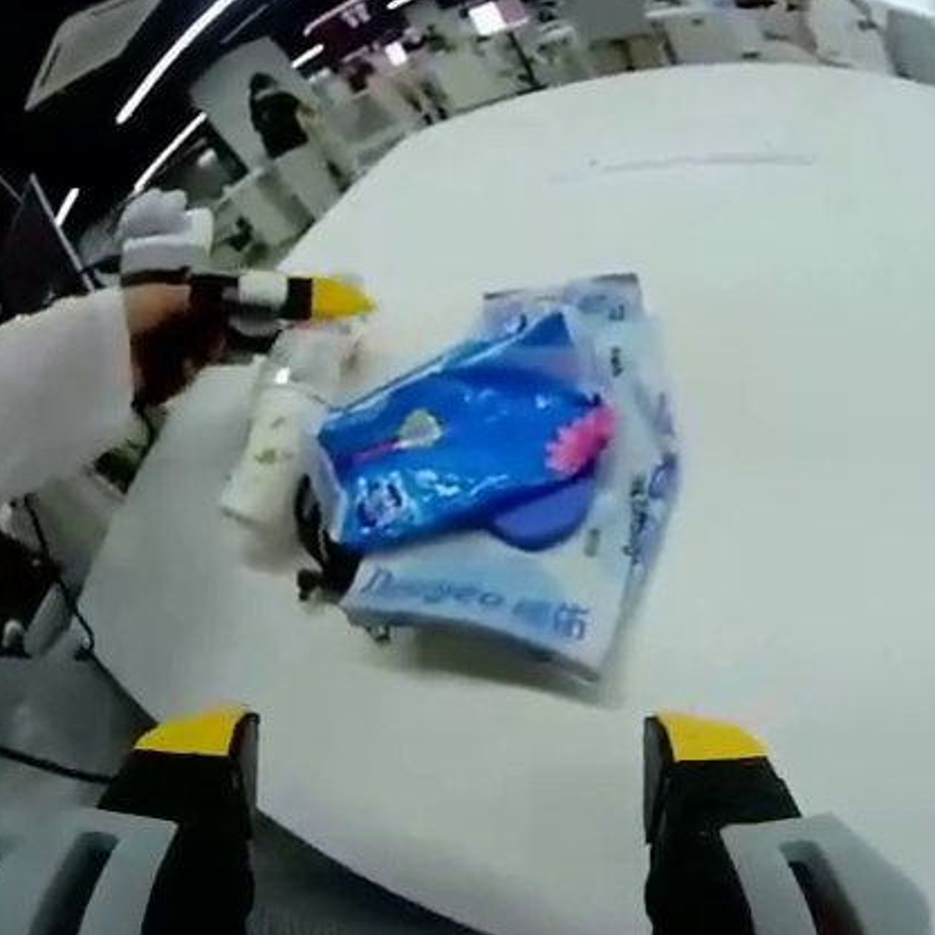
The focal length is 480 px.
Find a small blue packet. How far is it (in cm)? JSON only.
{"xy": [485, 429], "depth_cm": 21.3}
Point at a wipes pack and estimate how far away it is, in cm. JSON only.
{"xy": [559, 597], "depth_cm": 16.9}
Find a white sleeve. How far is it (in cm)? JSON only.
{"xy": [41, 384], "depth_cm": 19.3}
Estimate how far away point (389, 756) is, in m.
0.187
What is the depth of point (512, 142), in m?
0.552
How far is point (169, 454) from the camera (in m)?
0.489
